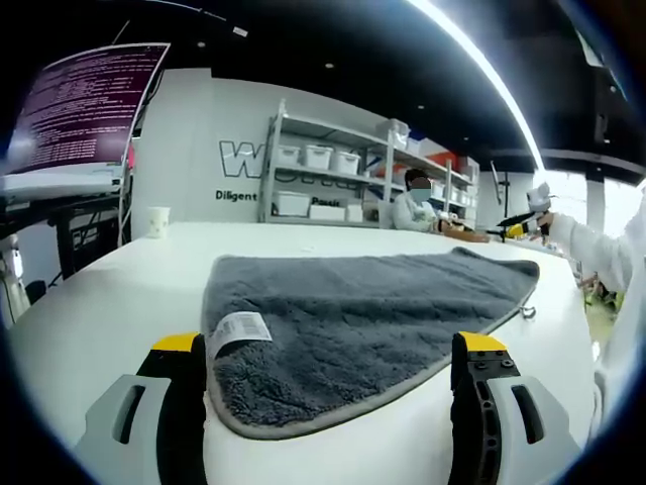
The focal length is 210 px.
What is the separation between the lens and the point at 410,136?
3682 mm

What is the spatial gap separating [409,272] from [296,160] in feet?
7.174

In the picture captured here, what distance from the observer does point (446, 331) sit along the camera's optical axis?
6.85 inches

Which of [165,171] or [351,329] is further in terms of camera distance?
[165,171]

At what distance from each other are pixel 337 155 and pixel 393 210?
98.9 centimetres

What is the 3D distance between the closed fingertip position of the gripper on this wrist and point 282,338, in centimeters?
5.0

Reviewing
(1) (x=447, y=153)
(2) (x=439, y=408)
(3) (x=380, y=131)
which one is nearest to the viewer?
(2) (x=439, y=408)

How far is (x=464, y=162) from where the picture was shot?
4.364 meters

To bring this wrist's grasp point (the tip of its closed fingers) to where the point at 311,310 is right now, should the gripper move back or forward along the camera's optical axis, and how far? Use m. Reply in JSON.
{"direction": "forward", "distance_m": 0.075}

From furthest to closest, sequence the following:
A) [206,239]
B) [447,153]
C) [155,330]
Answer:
[447,153] → [206,239] → [155,330]

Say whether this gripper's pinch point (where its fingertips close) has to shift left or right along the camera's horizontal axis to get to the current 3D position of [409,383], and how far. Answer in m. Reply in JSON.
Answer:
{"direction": "right", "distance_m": 0.057}

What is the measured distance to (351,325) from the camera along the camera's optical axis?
0.596ft

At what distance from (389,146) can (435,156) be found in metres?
2.330

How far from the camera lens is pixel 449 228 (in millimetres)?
1394

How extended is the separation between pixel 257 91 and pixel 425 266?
9.925ft

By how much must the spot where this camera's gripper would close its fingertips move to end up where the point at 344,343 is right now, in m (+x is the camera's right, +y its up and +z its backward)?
(0.016, -0.029, -0.032)

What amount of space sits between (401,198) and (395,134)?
1431mm

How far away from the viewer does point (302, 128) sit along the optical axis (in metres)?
2.351

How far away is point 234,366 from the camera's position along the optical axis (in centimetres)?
11.2

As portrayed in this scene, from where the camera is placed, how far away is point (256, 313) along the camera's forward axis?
183 mm

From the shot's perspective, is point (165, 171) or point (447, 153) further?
point (447, 153)

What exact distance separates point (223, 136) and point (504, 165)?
21.778 feet

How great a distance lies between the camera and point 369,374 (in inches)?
4.77

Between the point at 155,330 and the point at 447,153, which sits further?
the point at 447,153

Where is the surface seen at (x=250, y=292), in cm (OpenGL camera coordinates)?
(-8.6, -5.7, -22.6)

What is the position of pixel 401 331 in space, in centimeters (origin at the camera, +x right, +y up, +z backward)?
(6.8, -8.2, -17.6)

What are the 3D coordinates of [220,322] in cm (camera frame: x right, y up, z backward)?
(-9.2, -7.0, -16.0)
